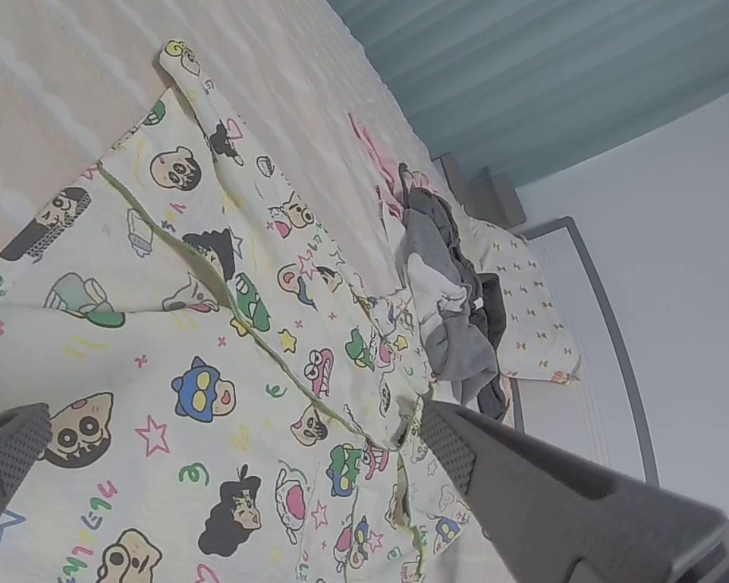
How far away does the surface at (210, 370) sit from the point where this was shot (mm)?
The surface at (210, 370) sits about 246 millimeters away.
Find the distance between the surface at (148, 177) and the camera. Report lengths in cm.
Approximately 23.3 centimeters.
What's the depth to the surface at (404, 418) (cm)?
The depth is 51.2 centimeters.
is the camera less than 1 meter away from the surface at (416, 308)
yep
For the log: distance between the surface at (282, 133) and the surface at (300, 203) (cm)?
Around 10.5 centimeters.
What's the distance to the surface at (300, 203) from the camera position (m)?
Around 0.419 meters.
